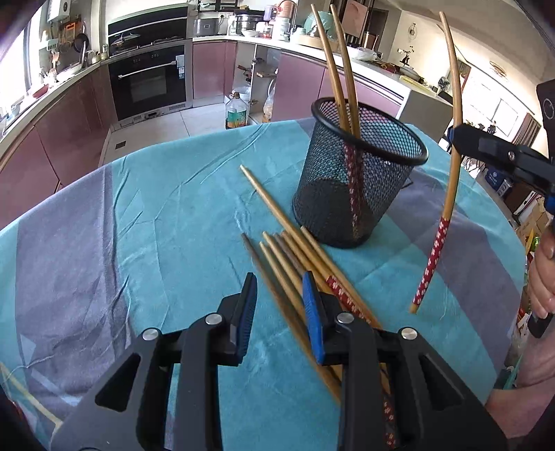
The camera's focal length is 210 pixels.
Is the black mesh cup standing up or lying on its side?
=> Standing up.
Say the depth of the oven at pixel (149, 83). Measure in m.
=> 1.4 m
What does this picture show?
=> A robot gripper is working over a blue and grey cloth in a kitchen, with several wooden sticks lying beside a black mesh cup and another stick held upright at the right.
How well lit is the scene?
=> Brightly lit.
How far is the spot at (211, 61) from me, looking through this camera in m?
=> 1.6 m
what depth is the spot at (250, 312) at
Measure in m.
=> 0.1 m
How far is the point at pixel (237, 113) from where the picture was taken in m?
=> 1.5 m
